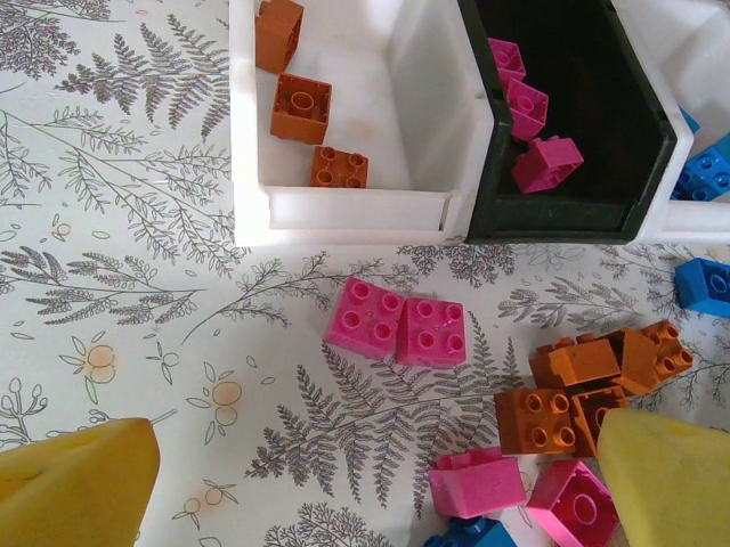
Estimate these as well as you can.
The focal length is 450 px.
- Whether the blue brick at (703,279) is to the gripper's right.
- yep
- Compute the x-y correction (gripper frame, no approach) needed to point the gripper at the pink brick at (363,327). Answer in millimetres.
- left by 5 mm, then down by 46 mm
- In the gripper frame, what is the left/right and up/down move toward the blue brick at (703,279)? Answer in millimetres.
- right by 219 mm, then down by 59 mm
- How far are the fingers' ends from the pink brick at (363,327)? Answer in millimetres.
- approximately 123 mm
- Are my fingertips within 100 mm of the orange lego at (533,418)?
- nope
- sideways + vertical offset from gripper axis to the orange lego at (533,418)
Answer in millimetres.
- right by 81 mm, then down by 91 mm
